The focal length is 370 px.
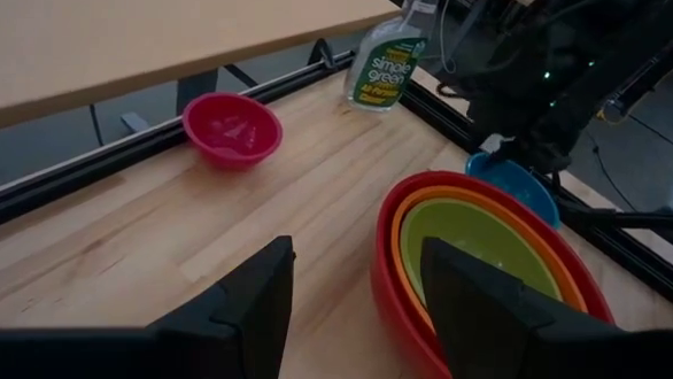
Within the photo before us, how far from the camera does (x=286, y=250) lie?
9.3cm

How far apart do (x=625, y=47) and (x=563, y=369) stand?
0.471 m

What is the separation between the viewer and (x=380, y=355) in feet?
1.225

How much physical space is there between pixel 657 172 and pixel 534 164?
12.027ft

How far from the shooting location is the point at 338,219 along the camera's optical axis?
470 mm

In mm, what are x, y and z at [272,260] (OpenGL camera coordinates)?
(-15, -16, -86)

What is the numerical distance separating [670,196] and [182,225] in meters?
1.634

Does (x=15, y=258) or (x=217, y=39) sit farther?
(x=217, y=39)

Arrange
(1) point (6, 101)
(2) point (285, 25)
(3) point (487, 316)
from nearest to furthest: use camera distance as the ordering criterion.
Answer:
(3) point (487, 316), (1) point (6, 101), (2) point (285, 25)

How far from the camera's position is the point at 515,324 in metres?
0.063

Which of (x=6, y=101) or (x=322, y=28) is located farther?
(x=322, y=28)

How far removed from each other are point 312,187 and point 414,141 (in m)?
0.240

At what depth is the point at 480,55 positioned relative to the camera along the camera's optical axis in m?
3.450

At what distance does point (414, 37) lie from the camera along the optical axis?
0.574 metres

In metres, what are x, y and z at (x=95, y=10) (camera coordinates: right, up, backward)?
(-0.331, 0.246, -0.504)

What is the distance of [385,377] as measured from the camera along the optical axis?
0.360m

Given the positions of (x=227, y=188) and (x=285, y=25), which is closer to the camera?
(x=227, y=188)

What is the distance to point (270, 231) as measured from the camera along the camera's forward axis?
1.382 ft

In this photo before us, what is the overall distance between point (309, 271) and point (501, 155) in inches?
13.26

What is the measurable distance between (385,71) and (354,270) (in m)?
0.343

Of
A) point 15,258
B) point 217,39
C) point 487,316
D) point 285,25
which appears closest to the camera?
point 487,316

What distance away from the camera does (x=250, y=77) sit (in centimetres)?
62.8

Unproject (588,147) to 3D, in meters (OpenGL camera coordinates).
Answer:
(2.068, 0.344, -3.054)
